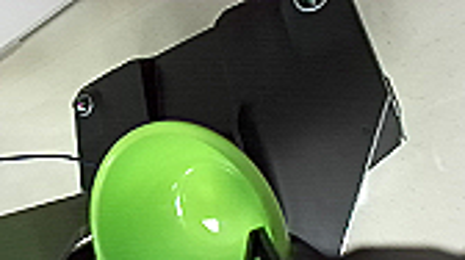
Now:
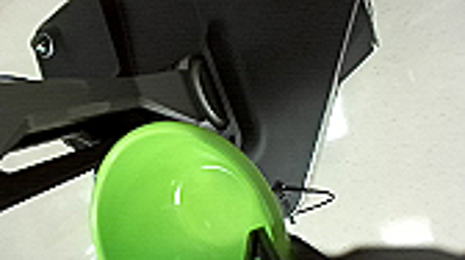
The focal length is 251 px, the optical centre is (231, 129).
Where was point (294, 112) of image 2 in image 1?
[321, 205]
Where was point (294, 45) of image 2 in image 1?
[323, 138]
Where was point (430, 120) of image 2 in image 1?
[463, 213]
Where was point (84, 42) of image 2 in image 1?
[120, 108]
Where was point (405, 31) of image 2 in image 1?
[431, 120]
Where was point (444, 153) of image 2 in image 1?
out of view
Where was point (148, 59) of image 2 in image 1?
hidden
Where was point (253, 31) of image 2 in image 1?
[282, 120]
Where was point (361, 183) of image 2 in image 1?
out of view
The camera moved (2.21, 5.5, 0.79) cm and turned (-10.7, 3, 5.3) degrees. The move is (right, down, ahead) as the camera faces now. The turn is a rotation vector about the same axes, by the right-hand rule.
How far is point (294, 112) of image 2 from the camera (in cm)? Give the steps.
Match in image 1: (321, 205)
Lens distortion: small
With the camera's turn undone = (321, 205) rotated by (10.7, -3, -5.3) degrees = (308, 148)
Shift in y = 148 - 112 = 36 px
Pixels from centre = 148 - 129 = 19 px
Depth = (focal length * move down - pixels from centre * move ahead) / shift = (251 * 5.5 - 19 * 0.79) / 36 = (1380.5 - 15.01) / 36 = 1365.49 / 36 = 37.9 cm
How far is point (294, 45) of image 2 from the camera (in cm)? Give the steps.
Match in image 1: (323, 138)
Lens distortion: small
With the camera's turn undone = (323, 138) rotated by (10.7, -3, -5.3) degrees = (308, 83)
Shift in y = 83 - 45 = 38 px
Pixels from centre = 83 - 129 = -46 px
Depth = (focal length * move down - pixels from centre * move ahead) / shift = (251 * 5.5 - (-46) * 0.79) / 38 = (1380.5 - (-36.34)) / 38 = 1416.84 / 38 = 37.3 cm
